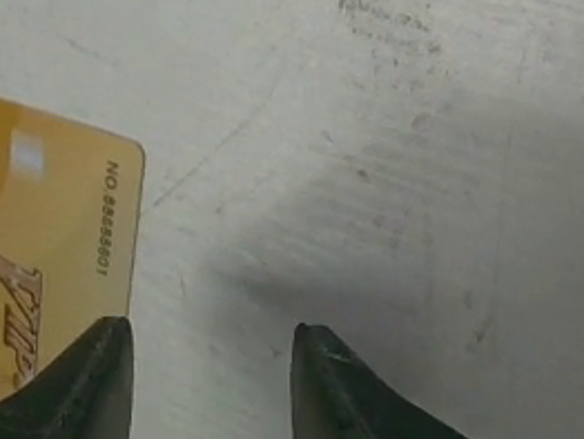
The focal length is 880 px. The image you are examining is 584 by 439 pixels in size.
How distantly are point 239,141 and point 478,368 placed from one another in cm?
5.6

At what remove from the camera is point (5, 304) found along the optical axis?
0.629 ft

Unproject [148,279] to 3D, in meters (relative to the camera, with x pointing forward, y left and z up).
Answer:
(0.173, 0.029, -0.012)

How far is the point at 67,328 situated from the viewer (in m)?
0.186

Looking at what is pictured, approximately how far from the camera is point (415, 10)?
13.6cm

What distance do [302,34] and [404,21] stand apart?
1.7 cm

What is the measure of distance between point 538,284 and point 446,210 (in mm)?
18

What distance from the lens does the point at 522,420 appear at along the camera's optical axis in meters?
0.148

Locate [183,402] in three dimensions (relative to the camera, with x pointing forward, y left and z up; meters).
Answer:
(0.178, 0.022, -0.037)

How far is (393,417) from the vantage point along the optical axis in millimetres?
99

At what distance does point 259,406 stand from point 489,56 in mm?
79

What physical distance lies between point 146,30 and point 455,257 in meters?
0.067

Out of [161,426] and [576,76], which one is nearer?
[576,76]

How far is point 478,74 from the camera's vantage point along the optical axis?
0.135 meters

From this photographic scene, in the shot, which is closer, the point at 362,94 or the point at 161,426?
the point at 362,94

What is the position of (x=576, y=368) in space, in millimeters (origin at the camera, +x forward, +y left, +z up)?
(142, -45, -24)

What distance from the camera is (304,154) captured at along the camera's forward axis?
0.151m

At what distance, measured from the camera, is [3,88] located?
0.175 metres

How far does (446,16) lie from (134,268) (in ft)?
0.257

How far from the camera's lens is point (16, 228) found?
184 mm
